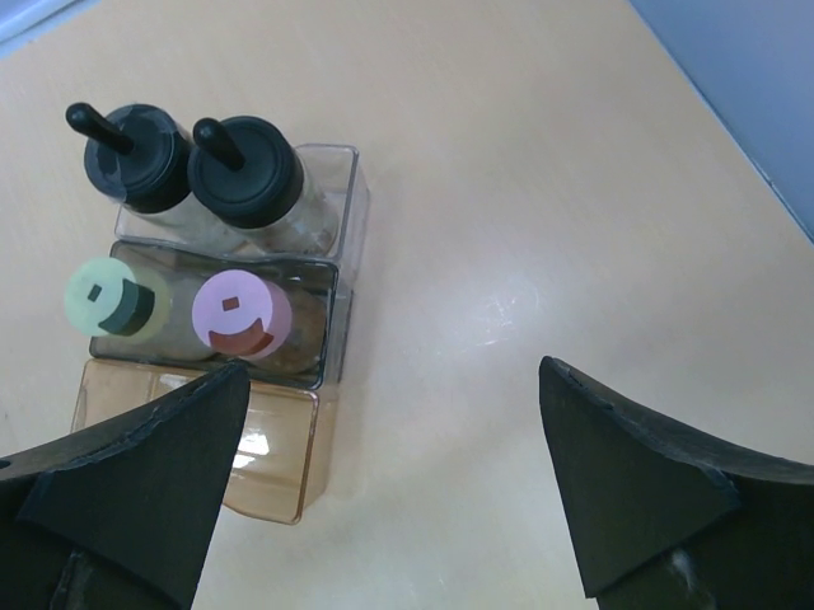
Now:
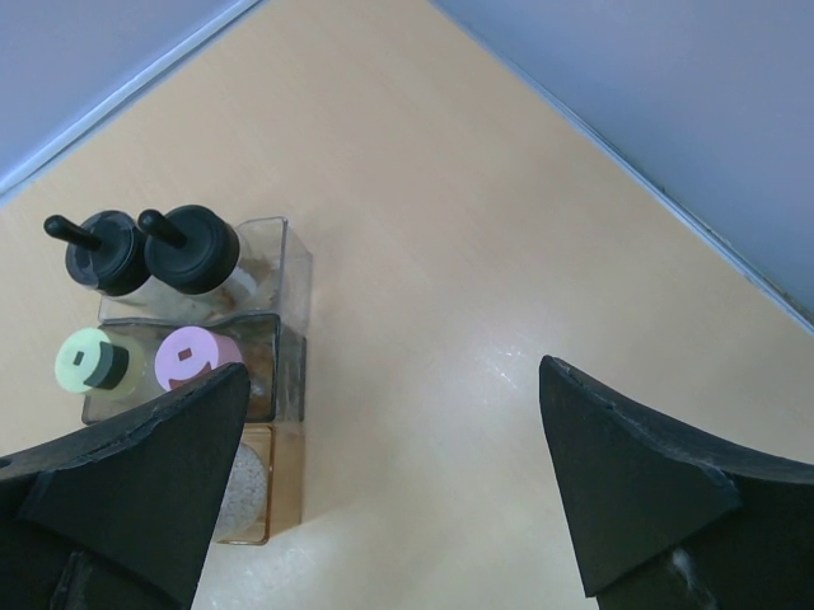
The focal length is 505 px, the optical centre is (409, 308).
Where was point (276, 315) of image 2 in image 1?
[334, 266]
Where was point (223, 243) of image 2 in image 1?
[287, 174]
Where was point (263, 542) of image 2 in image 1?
[295, 521]
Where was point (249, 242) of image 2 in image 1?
[309, 170]
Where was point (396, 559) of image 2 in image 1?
[426, 545]
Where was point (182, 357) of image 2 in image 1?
[227, 307]
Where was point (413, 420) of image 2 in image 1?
[464, 401]
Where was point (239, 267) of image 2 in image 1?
[297, 202]
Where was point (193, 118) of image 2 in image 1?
out of view
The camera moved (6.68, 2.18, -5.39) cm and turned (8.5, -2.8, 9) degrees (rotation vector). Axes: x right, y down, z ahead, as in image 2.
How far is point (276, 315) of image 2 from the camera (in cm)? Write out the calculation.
Match in image 1: (334, 266)
Lens distortion: small
With the camera's turn undone = (334, 266) rotated by (-8.5, 2.8, -9) degrees = (359, 351)
Parallax in x = 359 - 276 = 83 px
Pixels from centre = 359 - 409 = -50 px
Depth = (focal length · move right - pixels from centre · move ahead) / parallax = (505 · 6.68 - (-50) · (-5.39)) / 83 = (3373.4 - 269.5) / 83 = 3103.9 / 83 = 37.4 cm
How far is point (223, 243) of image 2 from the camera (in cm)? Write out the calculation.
Match in image 1: (287, 174)
Lens distortion: small
With the camera's turn undone = (287, 174) rotated by (-8.5, 2.8, -9) degrees = (303, 270)
Parallax in x = 303 - 223 = 80 px
Pixels from centre = 303 - 409 = -106 px
Depth = (focal length · move right - pixels from centre · move ahead) / parallax = (505 · 6.68 - (-106) · (-5.39)) / 80 = (3373.4 - 571.34) / 80 = 2802.06 / 80 = 35.0 cm
